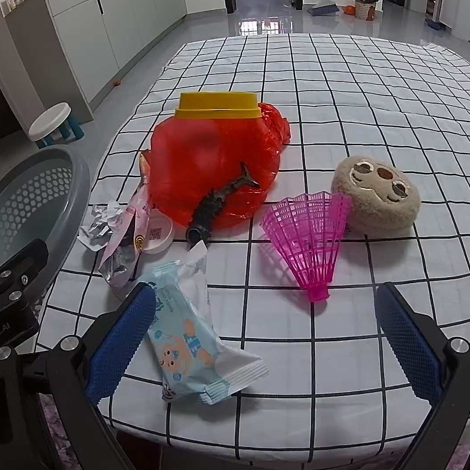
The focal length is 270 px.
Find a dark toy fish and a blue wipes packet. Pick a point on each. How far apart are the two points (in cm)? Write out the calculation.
Dark toy fish: at (215, 202), depth ≈ 21.1 cm
Blue wipes packet: at (193, 335), depth ≈ 13.6 cm
Difference across the image ≈ 7.6 cm
Depth difference = 21.1 − 13.6 = 7.5 cm
Total distance = √(difference across the image² + depth difference²) = √(7.6² + 7.5²) = 10.7 cm
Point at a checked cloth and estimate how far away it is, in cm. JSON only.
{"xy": [441, 136], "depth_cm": 28.3}
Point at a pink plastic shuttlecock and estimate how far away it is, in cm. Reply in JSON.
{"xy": [306, 242], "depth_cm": 18.3}
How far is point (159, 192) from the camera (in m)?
0.209
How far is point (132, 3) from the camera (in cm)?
132.0
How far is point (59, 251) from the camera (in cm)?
20.3
